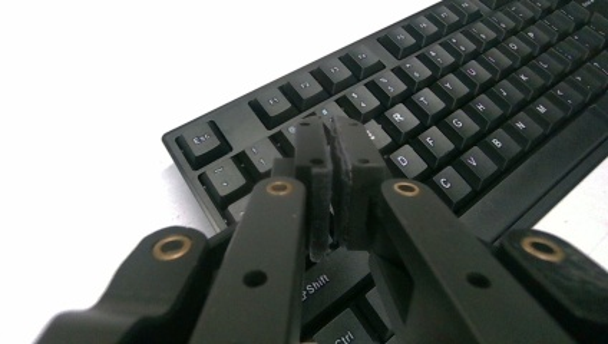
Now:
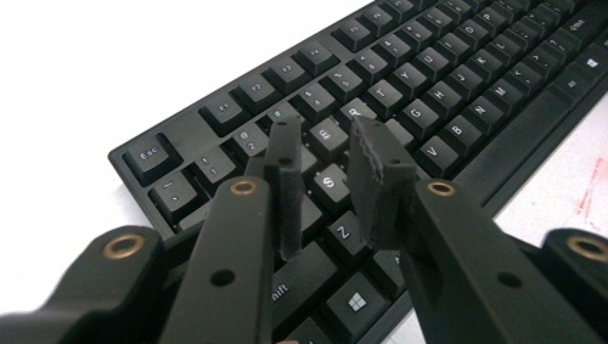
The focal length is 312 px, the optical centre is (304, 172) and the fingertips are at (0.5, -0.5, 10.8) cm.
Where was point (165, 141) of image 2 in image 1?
[216, 128]
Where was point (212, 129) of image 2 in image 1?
[261, 121]
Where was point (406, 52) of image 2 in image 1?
[450, 63]
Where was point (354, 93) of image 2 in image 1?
[399, 99]
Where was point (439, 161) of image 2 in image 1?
[478, 171]
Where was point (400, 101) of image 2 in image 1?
[443, 110]
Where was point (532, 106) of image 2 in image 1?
[572, 126]
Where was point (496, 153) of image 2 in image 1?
[534, 169]
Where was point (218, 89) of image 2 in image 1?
[268, 83]
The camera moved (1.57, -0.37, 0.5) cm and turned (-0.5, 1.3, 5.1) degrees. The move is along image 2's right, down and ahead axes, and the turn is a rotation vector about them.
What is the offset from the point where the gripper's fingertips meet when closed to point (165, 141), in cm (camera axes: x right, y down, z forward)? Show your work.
Same point in image 1: (216, 128)
Lens distortion: small
With the camera's turn undone = (216, 128) rotated by (0.5, -1.3, -5.1) degrees = (204, 133)
Disparity in x = 204 - 165 = 39 px
Pixels from centre = 204 - 304 = -100 px
Depth = (focal length * move right - pixels from centre * move ahead) / disparity = (312 * 1.57 - (-100) * 0.5) / 39 = (489.84 - (-50)) / 39 = 539.84 / 39 = 13.8 cm
Right of the camera = (x - centre x) * depth / focal length = (165 - 304) * 13.8 / 312 = -6.1 cm
Down from the camera = (y - centre y) * depth / focal length = (141 - 172) * 13.8 / 312 = -1.4 cm
Offset = (right, down, depth) - fingertips = (-6.1, -1.4, 13.8) - (0.5, -0.5, 10.8) = (-6.6, -0.9, 3.0) cm
Between the fingers? no
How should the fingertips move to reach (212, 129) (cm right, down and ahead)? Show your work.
Same point in image 1: (261, 121)
Lens distortion: small
With the camera's turn undone = (261, 121) rotated by (0.5, -1.3, -5.1) degrees = (249, 122)
Disparity in x = 249 - 212 = 37 px
Pixels from centre = 249 - 304 = -55 px
Depth = (focal length * move right - pixels from centre * move ahead) / disparity = (312 * 1.57 - (-55) * 0.5) / 37 = (489.84 - (-27.5)) / 37 = 517.34 / 37 = 14.0 cm
Right of the camera = (x - centre x) * depth / focal length = (212 - 304) * 14.0 / 312 = -4.1 cm
Down from the camera = (y - centre y) * depth / focal length = (129 - 172) * 14.0 / 312 = -1.9 cm
Offset = (right, down, depth) - fingertips = (-4.1, -1.9, 14.0) - (0.5, -0.5, 10.8) = (-4.6, -1.4, 3.2) cm
Between the fingers? no
